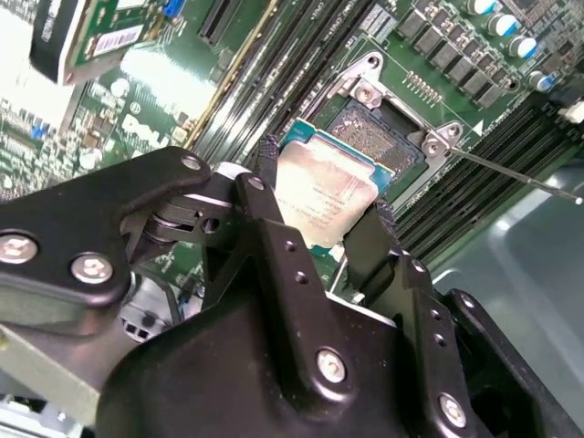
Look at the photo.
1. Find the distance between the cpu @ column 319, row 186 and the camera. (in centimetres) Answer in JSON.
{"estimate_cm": 14.4}
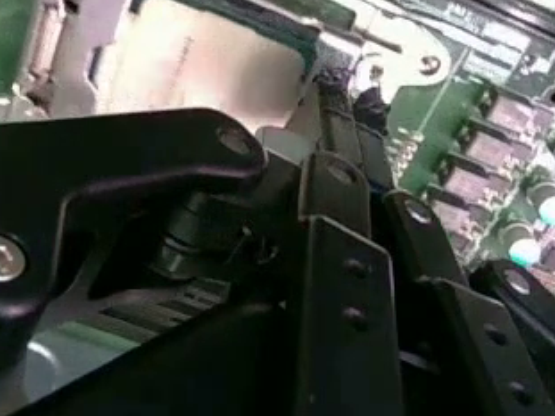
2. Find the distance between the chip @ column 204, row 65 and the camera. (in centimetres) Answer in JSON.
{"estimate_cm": 15.9}
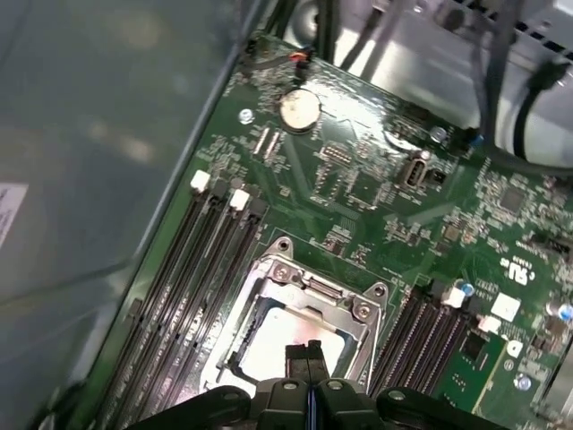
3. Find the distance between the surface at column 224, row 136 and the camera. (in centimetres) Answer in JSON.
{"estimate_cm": 18.4}
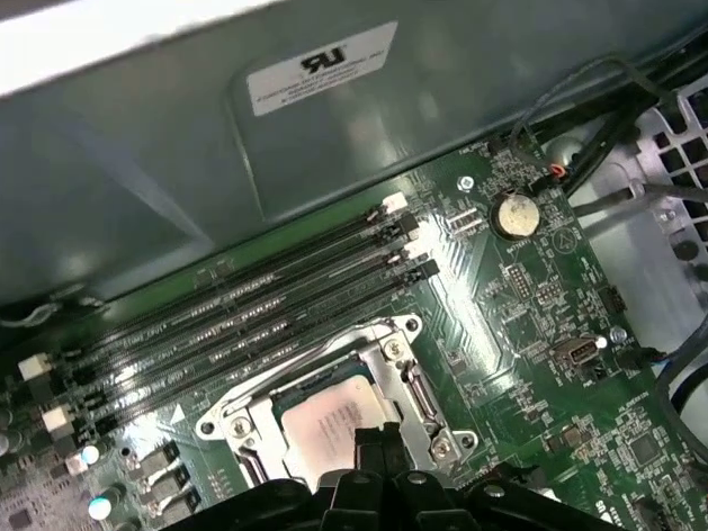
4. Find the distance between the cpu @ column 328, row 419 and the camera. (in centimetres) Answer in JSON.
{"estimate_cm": 17.7}
